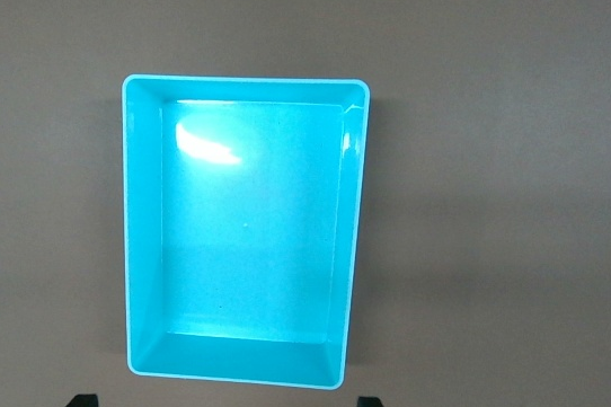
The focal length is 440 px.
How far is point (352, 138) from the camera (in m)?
0.472
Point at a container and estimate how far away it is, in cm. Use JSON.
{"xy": [242, 167], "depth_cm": 53.4}
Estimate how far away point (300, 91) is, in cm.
45.9
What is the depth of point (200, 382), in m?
0.601
